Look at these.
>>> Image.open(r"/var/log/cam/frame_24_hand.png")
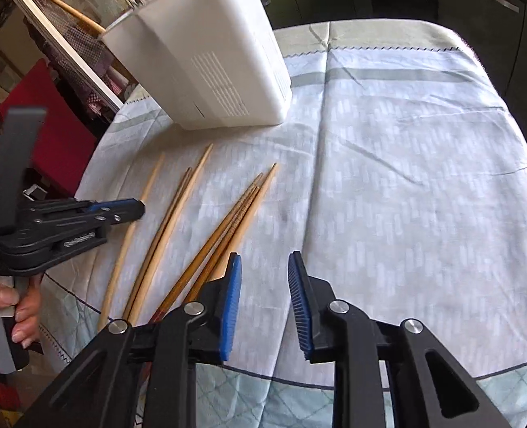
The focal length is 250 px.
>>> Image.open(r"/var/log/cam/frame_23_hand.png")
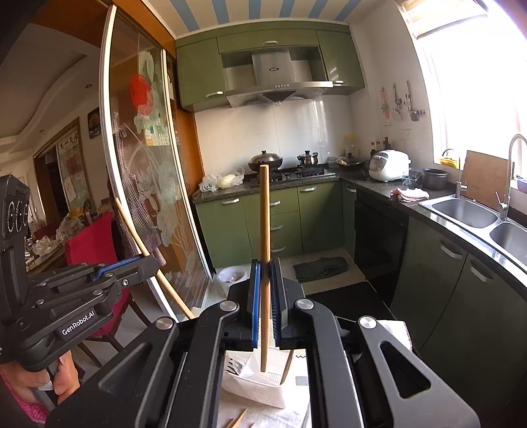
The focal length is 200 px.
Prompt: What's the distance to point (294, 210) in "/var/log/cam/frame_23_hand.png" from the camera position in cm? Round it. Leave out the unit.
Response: 172

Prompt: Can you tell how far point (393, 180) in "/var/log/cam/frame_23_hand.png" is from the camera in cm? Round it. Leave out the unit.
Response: 123

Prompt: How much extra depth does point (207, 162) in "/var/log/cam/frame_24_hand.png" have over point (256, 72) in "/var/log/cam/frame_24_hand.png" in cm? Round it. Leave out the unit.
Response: 7

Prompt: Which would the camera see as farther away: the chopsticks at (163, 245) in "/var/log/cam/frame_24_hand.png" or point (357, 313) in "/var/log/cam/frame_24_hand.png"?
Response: chopsticks at (163, 245) in "/var/log/cam/frame_24_hand.png"

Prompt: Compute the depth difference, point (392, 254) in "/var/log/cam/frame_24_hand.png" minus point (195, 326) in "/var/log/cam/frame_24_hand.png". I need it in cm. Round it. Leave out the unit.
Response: 8

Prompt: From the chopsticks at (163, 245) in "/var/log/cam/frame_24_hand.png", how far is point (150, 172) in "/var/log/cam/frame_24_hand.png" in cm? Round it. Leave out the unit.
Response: 11

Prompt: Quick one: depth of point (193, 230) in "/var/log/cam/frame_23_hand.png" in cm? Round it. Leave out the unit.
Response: 163

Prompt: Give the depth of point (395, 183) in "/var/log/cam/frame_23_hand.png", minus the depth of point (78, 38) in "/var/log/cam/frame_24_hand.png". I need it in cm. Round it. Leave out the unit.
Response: 54

